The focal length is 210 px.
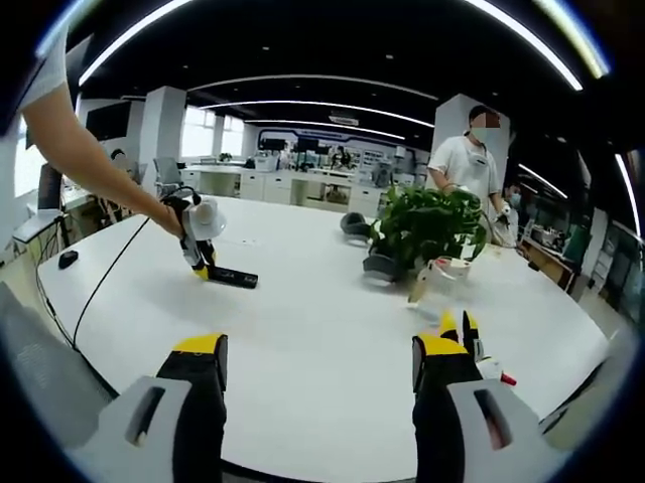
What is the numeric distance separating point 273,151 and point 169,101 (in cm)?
252.2

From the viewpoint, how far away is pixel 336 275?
56.9 centimetres

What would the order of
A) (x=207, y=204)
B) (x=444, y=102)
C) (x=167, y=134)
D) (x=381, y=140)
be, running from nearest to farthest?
1. (x=207, y=204)
2. (x=444, y=102)
3. (x=167, y=134)
4. (x=381, y=140)

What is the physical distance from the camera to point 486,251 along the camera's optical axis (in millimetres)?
966

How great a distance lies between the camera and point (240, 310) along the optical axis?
15.22 inches

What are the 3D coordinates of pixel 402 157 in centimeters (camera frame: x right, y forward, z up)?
(171.3, 392.7, 177.8)

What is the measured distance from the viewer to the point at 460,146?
108.9 centimetres

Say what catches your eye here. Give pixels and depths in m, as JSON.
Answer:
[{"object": "remote", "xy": [232, 277], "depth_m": 0.458}, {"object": "leafy green potted plant", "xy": [423, 226], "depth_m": 0.498}]

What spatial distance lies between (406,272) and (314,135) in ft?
14.646

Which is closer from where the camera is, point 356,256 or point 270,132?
point 356,256

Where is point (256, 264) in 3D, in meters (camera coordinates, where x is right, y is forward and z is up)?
(-0.173, 0.561, -0.058)

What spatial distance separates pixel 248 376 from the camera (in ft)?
0.836

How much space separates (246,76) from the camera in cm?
250.2

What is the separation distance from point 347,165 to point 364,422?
14.294 feet

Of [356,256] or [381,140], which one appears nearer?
[356,256]

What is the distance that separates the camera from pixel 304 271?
565 mm

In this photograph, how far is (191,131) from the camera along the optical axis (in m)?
3.503

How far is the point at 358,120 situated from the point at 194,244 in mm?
4590
